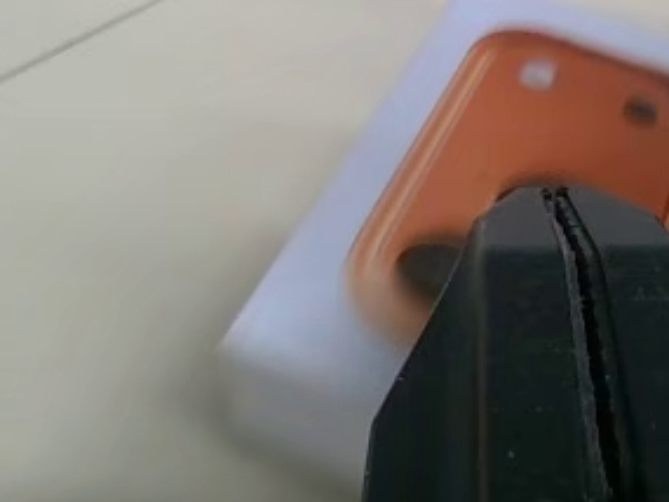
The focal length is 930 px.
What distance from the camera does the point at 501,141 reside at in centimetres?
14.4

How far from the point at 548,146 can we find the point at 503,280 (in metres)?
0.08

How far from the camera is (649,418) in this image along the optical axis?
0.196 ft

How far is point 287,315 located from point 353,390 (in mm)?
14

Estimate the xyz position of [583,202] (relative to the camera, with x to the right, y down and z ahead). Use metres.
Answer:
(0.022, -0.004, 0.081)

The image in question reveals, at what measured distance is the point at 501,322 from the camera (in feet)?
0.22

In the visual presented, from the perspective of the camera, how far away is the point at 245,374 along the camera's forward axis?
125mm

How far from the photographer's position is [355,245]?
0.418 ft

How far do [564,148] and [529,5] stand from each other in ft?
0.12

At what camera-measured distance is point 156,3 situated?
278 millimetres

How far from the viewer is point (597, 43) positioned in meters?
0.16

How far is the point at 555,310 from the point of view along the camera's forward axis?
67 millimetres

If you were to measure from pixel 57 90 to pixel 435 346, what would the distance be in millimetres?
185

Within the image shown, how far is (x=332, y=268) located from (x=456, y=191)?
0.078ft

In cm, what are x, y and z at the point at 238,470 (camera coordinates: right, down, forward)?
(-1.4, 3.3, 14.8)

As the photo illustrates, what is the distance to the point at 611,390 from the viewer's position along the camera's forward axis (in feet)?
0.20

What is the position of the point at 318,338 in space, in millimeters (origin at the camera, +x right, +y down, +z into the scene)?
(-2, 11, 121)
